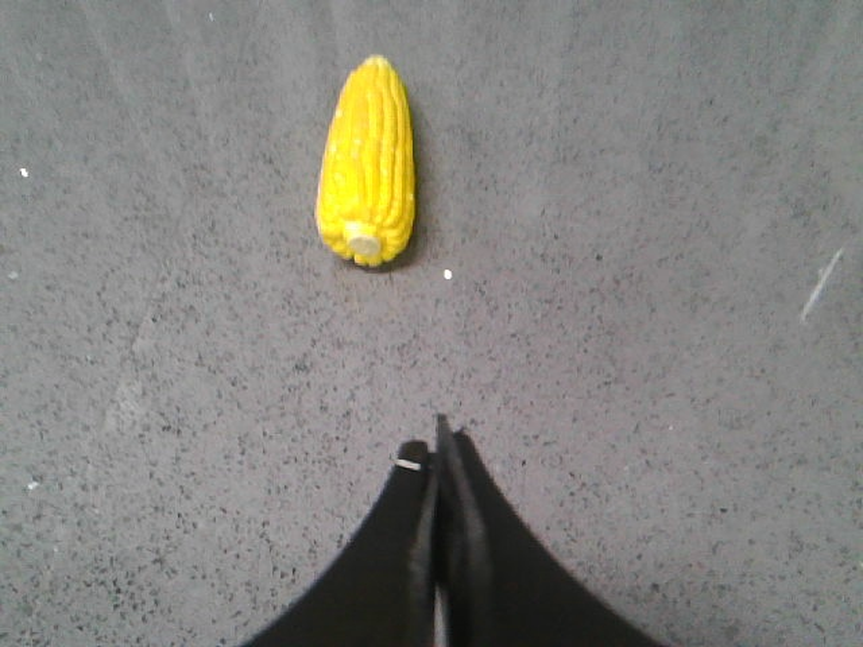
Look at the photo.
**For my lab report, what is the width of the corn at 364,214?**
Roughly 1.9 inches.

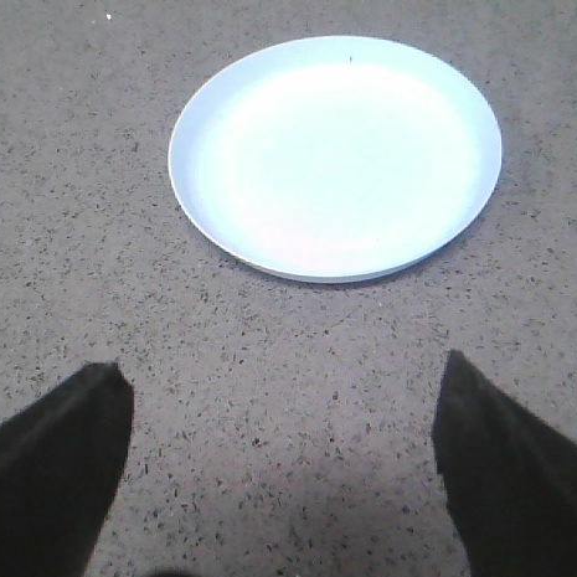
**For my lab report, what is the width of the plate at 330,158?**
Roughly 7.2 inches.

